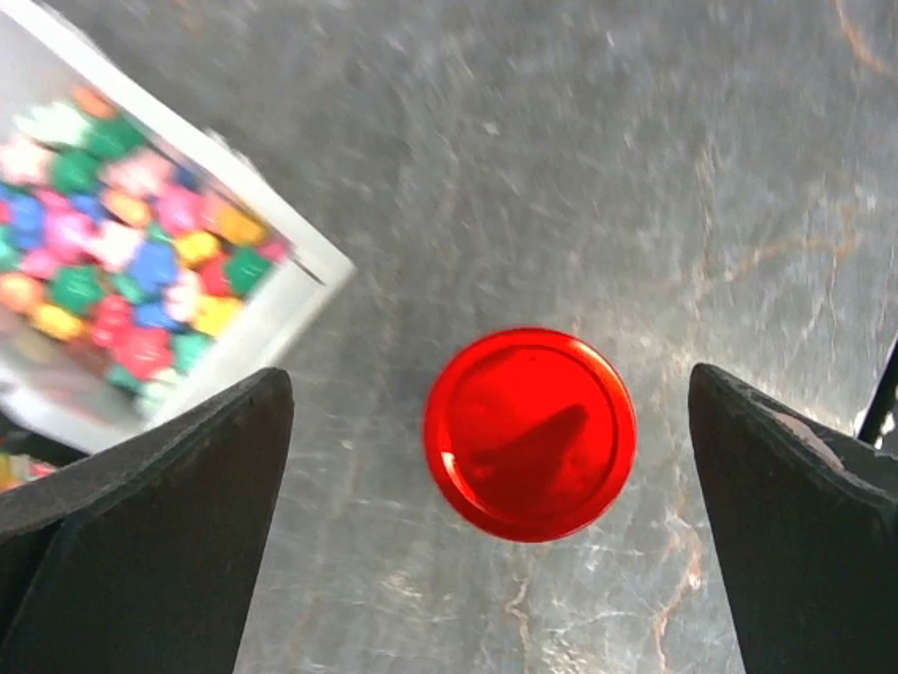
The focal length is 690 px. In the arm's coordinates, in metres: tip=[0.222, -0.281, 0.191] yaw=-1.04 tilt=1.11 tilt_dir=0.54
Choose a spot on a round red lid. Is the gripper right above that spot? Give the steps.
Round red lid: at (528, 412)
Where the gripper would land: (491, 398)
Offset right in the picture ≈ 0.010 m
Offset up in the picture ≈ -0.004 m
Picture right, in the arm's axes = (cos(yaw), sin(yaw)) = (cos(-1.04), sin(-1.04)) = (0.506, -0.862)
Picture up, in the arm's axes = (-sin(yaw), cos(yaw)) = (0.862, 0.506)
Move = offset right × picture right + offset up × picture up = 0.010 × (0.506, -0.862) + (-0.004) × (0.862, 0.506) = (0.002, -0.011) m
Goal = tip + move = (0.222, -0.281) + (0.002, -0.011) = (0.224, -0.292) m
Distance to move = √(0.002² + (-0.011)²) = 0.011 m
Lined up (within 0.02 m)? 0.011 < 0.02, so yes
